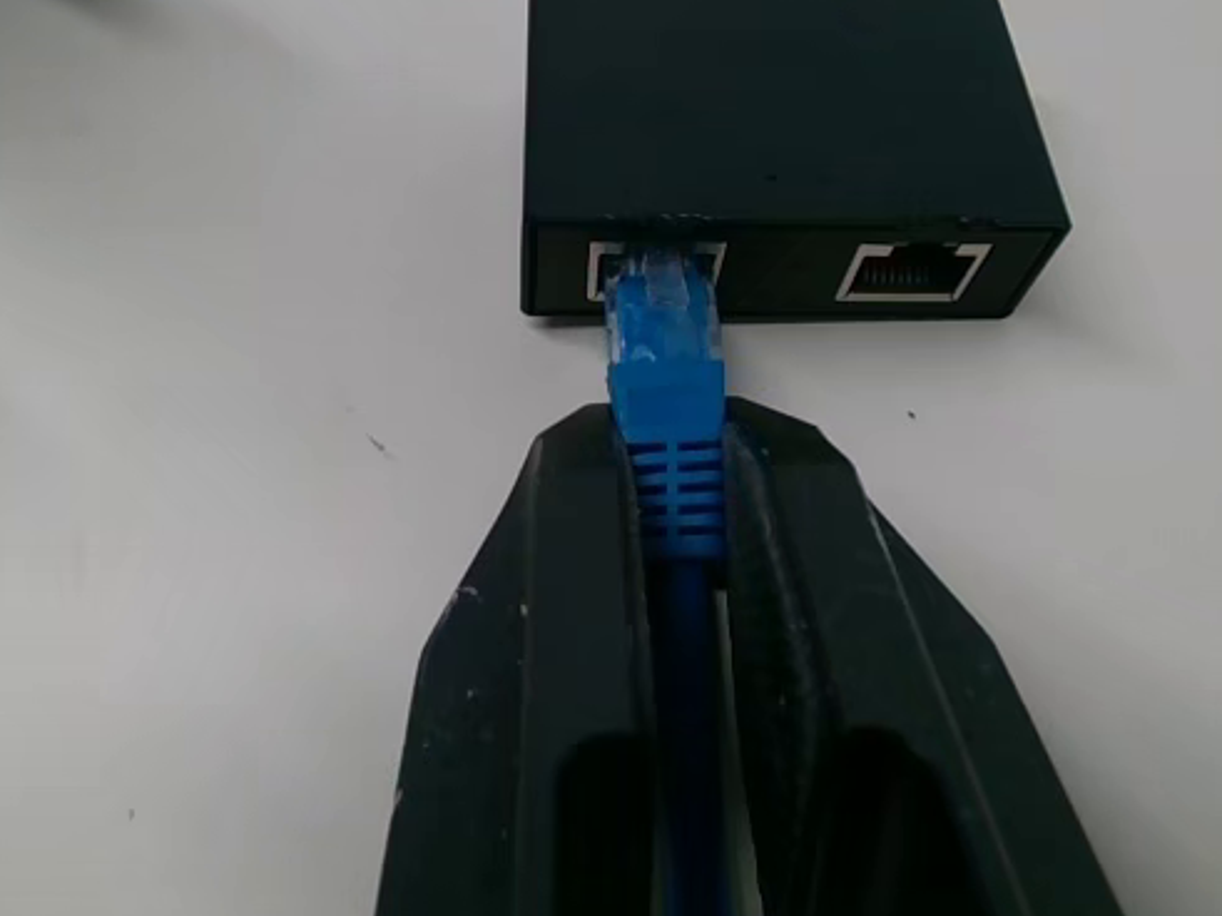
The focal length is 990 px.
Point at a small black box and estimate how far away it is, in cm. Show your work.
Pixel: (780, 75)
Edges: (526, 126), (1039, 126)
Apparent size = 1039 - 526 = 513 px
True size ≈ 5.4 cm
Distance = focal length · true size / apparent size = 990 · 5.4 / 513 = 10.4 cm
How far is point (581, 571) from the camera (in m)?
0.067
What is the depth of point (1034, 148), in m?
0.102
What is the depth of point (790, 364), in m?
0.112
